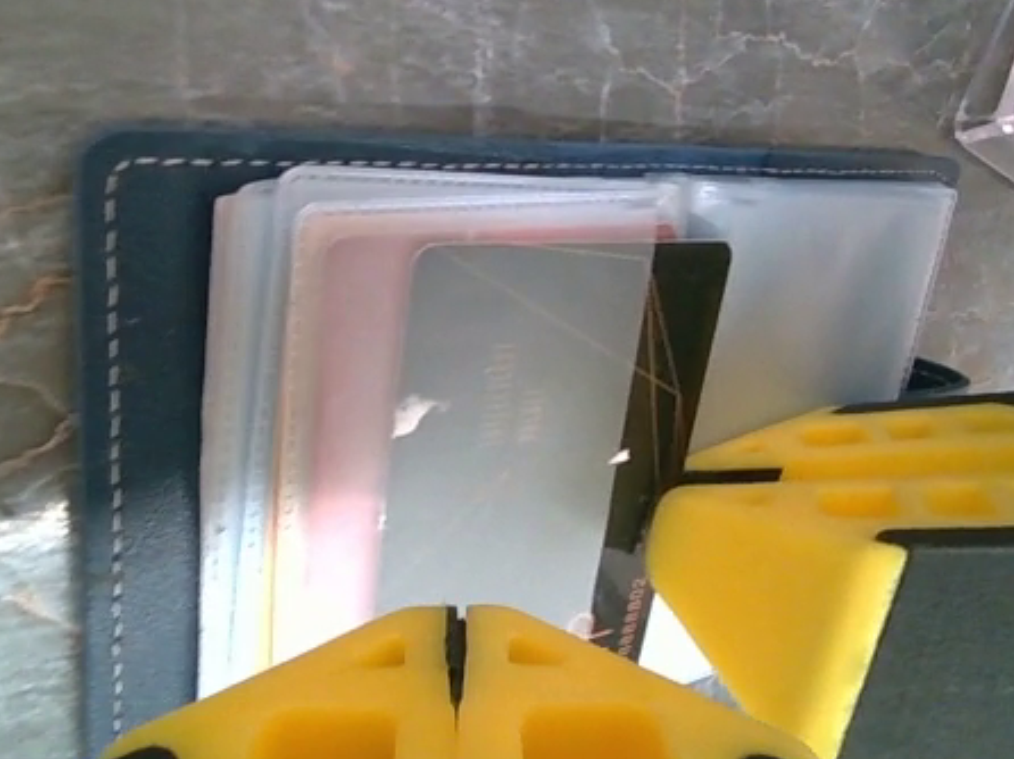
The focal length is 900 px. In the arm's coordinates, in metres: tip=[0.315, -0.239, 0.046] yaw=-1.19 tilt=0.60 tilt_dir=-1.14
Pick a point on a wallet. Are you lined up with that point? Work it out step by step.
Wallet: pixel (148, 182)
Where the gripper would land if it went straight down: (340, 530)
Error right in the picture ≈ -0.015 m
Error up in the picture ≈ 0.047 m
Picture right, in the arm's axes = (cos(yaw), sin(yaw)) = (cos(-1.19), sin(-1.19)) = (0.372, -0.928)
Picture up, in the arm's axes = (-sin(yaw), cos(yaw)) = (0.928, 0.372)
Move = error right · picture right + error up · picture up = -0.015 · (0.372, -0.928) + 0.047 · (0.928, 0.372) = (0.038, 0.031) m
Target = tip + move = (0.315, -0.239) + (0.038, 0.031) = (0.353, -0.208) m
Distance to move = √(0.038² + 0.031²) = 0.049 m
Lined up (within 0.02 m)? 0.049 ≥ 0.02, so no
